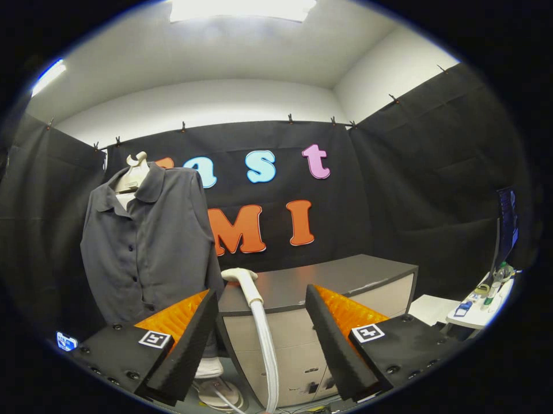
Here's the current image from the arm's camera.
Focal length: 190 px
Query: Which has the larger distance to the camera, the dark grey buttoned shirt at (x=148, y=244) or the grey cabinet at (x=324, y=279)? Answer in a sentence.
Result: Out of the dark grey buttoned shirt at (x=148, y=244) and the grey cabinet at (x=324, y=279), the one further from the camera is the grey cabinet.
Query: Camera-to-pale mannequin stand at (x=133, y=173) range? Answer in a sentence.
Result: Seen from the camera, the pale mannequin stand at (x=133, y=173) lies at a depth of 48.0 centimeters.
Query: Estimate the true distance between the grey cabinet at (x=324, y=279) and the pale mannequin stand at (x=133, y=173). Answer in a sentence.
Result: The estimated distance from the pale mannequin stand at (x=133, y=173) to the grey cabinet at (x=324, y=279) is 72.6 centimeters.
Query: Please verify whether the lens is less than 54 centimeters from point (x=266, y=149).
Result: No.
